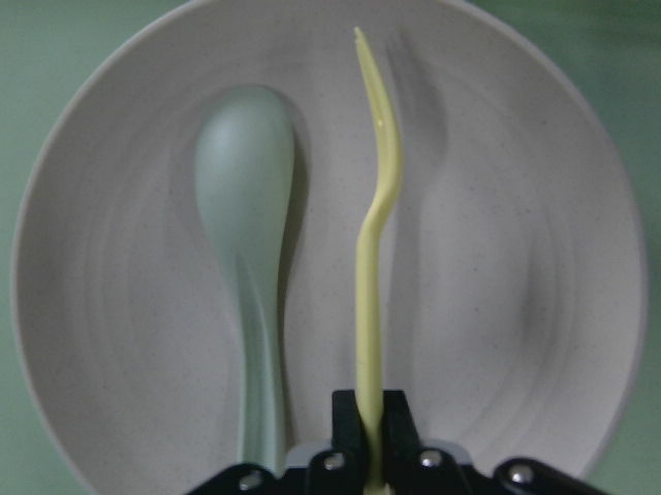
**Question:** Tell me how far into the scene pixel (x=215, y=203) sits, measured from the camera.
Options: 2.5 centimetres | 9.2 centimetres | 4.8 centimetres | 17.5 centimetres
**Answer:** 17.5 centimetres

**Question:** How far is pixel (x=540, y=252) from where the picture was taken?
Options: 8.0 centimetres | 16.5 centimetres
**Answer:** 16.5 centimetres

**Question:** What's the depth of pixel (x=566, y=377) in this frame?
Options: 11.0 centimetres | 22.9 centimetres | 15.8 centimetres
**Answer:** 15.8 centimetres

